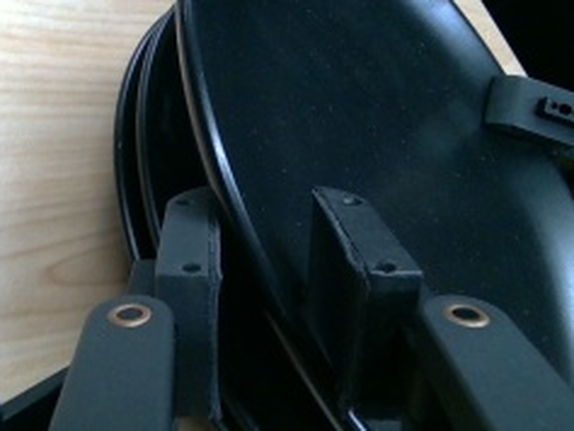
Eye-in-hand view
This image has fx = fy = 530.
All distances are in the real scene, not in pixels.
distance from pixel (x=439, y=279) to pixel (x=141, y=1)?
0.157 metres
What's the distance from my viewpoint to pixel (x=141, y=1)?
0.206 metres
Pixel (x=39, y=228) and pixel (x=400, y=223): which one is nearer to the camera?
pixel (x=39, y=228)
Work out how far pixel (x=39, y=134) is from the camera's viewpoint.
0.149 metres
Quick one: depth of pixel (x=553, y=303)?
0.222 metres
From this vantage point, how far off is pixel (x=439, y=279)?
0.189 metres
